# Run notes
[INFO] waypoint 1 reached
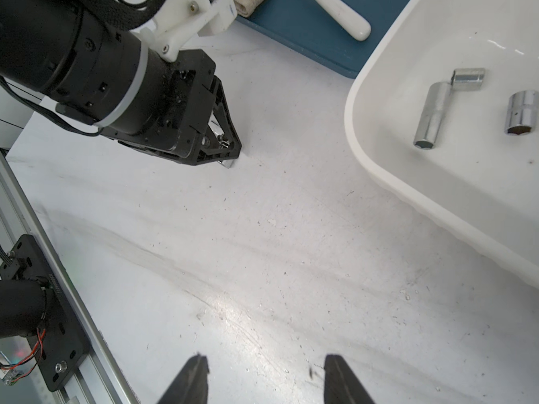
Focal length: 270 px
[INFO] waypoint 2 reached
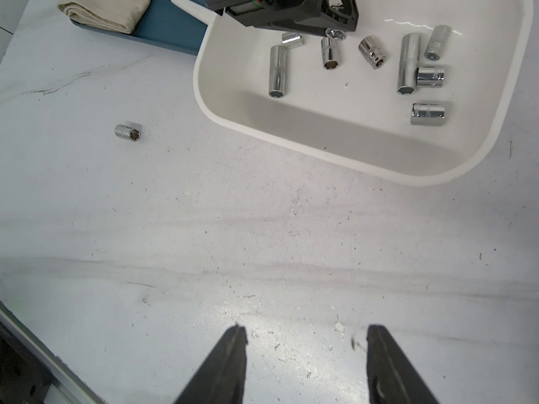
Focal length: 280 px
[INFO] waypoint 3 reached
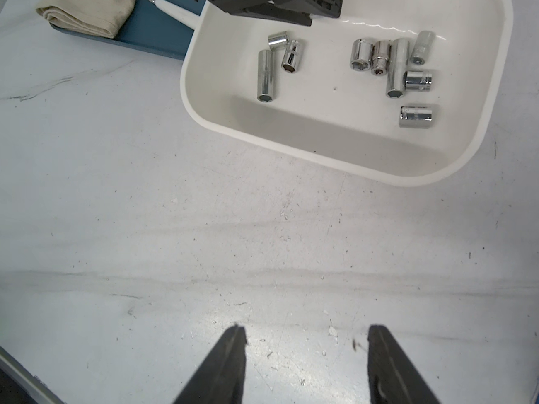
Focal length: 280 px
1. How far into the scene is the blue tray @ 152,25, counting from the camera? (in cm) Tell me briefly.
35.6 cm from the camera.
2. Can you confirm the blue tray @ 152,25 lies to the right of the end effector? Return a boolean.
false
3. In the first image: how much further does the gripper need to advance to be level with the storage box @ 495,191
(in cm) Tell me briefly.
12.9 cm along the approach axis.
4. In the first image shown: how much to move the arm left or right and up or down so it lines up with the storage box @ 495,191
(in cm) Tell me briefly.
The move is 17.1 cm right and 1.2 cm up.
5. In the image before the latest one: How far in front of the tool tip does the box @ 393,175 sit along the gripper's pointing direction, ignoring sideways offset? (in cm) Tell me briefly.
The box @ 393,175: 10.9 cm.
